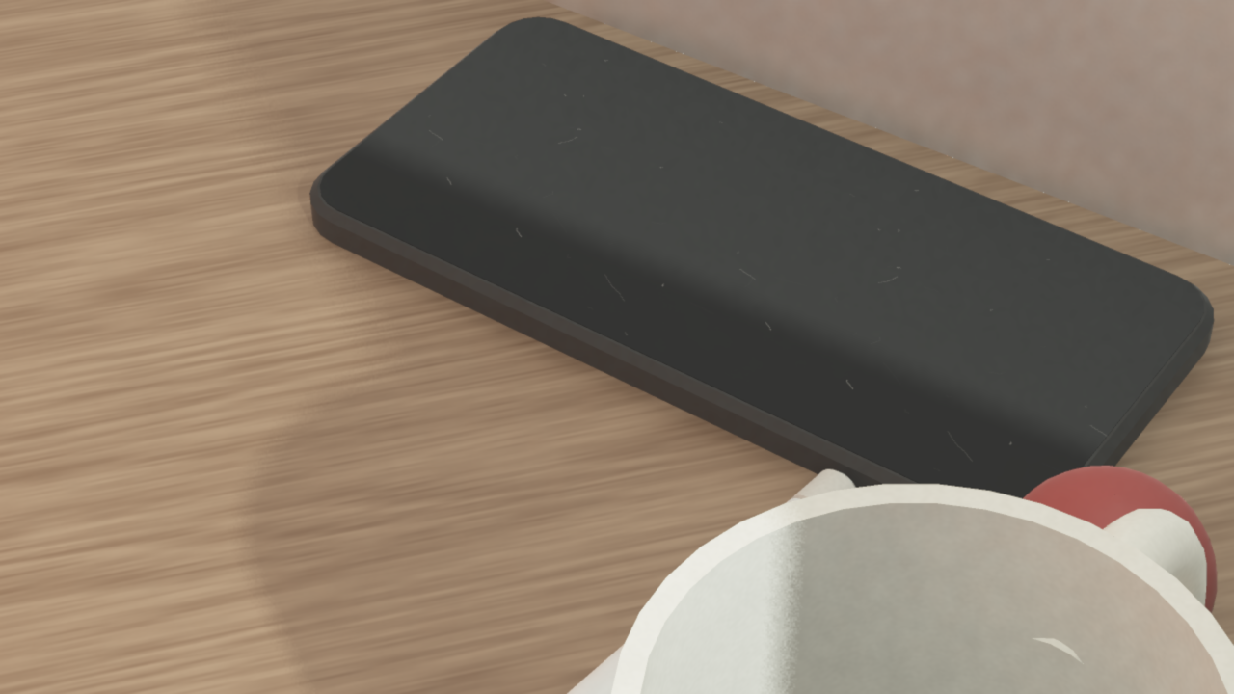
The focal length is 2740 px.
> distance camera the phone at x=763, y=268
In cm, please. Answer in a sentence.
Seen from the camera, the phone at x=763, y=268 lies at a depth of 49.1 cm.
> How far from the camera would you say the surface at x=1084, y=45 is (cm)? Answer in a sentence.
The camera is separated from the surface at x=1084, y=45 by 49.4 cm.
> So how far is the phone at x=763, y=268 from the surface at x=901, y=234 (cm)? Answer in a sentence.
The Euclidean distance from the phone at x=763, y=268 to the surface at x=901, y=234 measures 2.7 cm.
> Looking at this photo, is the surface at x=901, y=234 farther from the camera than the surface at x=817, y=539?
yes
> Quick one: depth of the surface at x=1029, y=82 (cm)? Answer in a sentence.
From where the picture was taken, the surface at x=1029, y=82 is about 50.6 cm away.
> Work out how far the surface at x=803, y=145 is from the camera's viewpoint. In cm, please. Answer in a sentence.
The surface at x=803, y=145 sits 51.7 cm from the camera.
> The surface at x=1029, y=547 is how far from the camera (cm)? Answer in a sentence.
The distance between the camera and the surface at x=1029, y=547 comes out to 30.8 cm.
